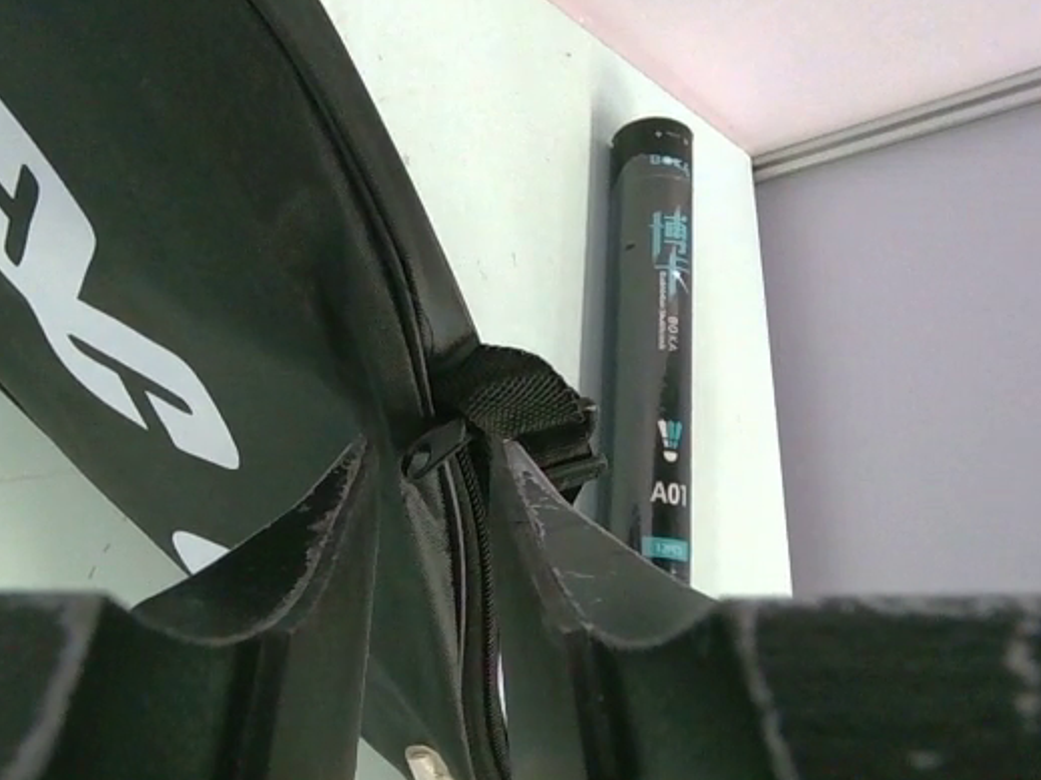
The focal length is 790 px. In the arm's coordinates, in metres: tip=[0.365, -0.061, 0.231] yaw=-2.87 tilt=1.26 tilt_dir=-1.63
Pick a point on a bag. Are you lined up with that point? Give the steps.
Bag: at (83, 101)
Going straight down, the gripper lands at: (266, 477)
Offset right in the image ≈ -0.063 m
Offset up in the image ≈ 0.059 m
Image right, in the arm's axes = (cos(yaw), sin(yaw)) = (cos(-2.87), sin(-2.87)) = (-0.963, -0.268)
Image up, in the arm's axes = (-sin(yaw), cos(yaw)) = (0.268, -0.963)
Move = offset right · image right + offset up · image up = -0.063 · (-0.963, -0.268) + 0.059 · (0.268, -0.963) = (0.076, -0.040) m
New position = tip + move = (0.365, -0.061) + (0.076, -0.040) = (0.441, -0.101) m
Length of the move = √(0.076² + (-0.040)²) = 0.086 m
Lined up (within 0.02 m)? 0.086 ≥ 0.02, so no
